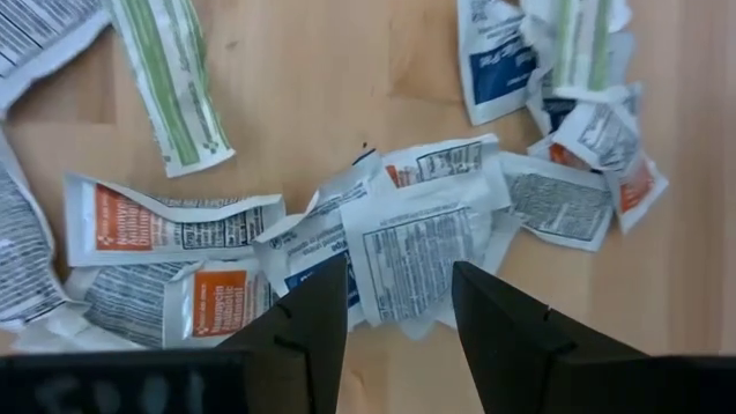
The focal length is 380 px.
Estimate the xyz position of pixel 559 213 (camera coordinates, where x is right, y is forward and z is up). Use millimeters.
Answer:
(75, 146, -2)

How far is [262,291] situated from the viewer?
122mm

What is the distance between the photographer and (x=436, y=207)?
0.123 meters

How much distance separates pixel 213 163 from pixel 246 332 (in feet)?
0.234

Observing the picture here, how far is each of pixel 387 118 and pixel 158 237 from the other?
3.31 inches

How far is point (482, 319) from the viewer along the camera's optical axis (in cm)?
8.4

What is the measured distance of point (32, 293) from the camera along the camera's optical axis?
0.108 meters

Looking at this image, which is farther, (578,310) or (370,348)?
(578,310)

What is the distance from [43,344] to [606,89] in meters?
0.205

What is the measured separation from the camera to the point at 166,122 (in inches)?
4.59

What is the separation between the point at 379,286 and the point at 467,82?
0.081 meters

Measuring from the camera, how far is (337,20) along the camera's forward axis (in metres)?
0.129

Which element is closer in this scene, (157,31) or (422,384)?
(157,31)

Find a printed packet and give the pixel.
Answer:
[416, 249]

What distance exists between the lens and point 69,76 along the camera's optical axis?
0.363 ft

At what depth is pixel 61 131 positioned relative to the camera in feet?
0.362

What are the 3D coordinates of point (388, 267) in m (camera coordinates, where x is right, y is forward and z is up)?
(0.007, 0.122, -0.020)
